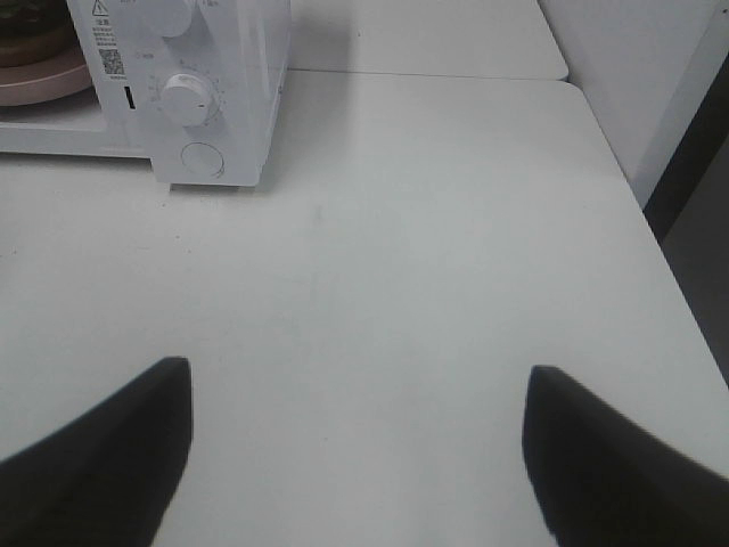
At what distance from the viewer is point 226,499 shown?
0.346 meters

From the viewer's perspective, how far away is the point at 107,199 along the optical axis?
52.0cm

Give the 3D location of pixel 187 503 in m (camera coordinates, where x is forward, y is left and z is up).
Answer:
(0.345, 0.106, -0.150)

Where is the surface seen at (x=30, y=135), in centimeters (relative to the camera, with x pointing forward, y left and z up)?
(50.0, 29.0, 10.2)

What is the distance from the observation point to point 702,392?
1.335ft

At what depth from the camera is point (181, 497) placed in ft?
1.138

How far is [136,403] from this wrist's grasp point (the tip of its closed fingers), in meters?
0.047

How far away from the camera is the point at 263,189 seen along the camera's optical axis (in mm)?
539

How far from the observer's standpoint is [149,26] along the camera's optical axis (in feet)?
1.290

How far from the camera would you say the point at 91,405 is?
1.259 feet

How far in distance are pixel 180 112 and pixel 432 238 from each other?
232 mm

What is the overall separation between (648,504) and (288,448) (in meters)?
0.319

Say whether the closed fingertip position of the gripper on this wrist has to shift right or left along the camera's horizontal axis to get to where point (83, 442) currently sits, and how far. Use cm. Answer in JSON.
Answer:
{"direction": "left", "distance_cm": 3.9}

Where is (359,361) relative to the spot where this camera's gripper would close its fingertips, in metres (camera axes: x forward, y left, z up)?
(0.294, 0.004, -0.048)

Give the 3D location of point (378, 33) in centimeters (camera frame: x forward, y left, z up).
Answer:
(75.3, -1.8, 28.9)

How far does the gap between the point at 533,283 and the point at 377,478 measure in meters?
0.209

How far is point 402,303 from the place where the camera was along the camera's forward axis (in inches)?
17.79

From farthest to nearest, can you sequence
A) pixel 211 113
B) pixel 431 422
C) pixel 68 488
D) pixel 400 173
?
pixel 400 173
pixel 211 113
pixel 431 422
pixel 68 488

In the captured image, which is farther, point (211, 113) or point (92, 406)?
point (211, 113)

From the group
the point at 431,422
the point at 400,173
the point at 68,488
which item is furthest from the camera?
the point at 400,173

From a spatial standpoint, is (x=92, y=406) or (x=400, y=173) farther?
(x=400, y=173)

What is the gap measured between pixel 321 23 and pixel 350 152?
0.279m

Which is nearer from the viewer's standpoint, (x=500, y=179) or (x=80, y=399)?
(x=80, y=399)

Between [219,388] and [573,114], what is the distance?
1.598 feet

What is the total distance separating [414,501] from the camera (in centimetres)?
34.8

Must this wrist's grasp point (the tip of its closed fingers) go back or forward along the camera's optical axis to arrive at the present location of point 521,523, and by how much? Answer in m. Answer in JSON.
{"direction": "forward", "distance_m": 0.220}

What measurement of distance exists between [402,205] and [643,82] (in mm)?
263
